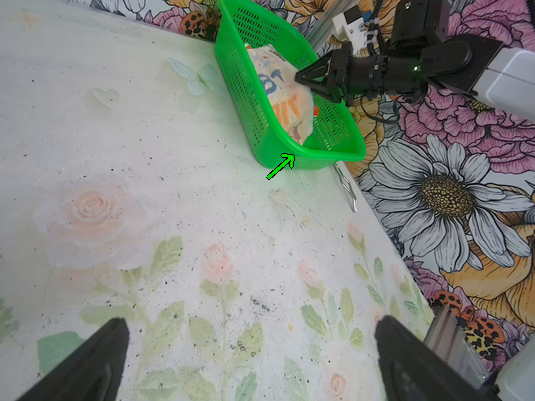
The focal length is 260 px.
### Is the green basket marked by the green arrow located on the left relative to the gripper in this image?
No

